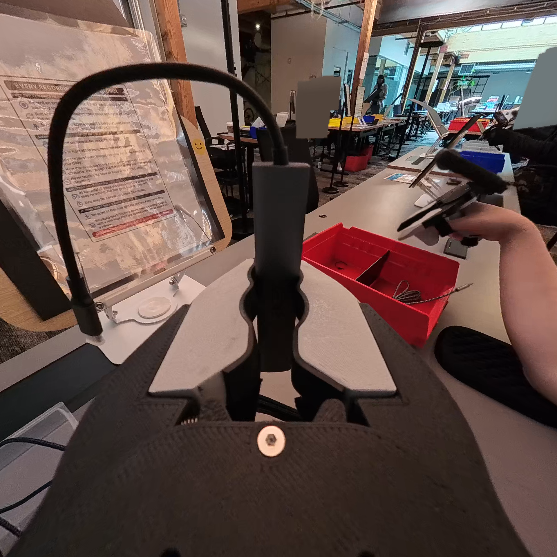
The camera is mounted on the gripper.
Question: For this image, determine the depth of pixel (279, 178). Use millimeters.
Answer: Around 88 millimeters

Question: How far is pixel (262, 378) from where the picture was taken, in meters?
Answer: Around 0.379 meters

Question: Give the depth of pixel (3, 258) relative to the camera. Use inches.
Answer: Around 10.0 inches

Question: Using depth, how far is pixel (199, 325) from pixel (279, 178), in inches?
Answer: Around 2.4 inches

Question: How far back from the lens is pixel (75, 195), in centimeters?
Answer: Around 29.1 centimeters

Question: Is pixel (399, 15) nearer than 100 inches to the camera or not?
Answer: No

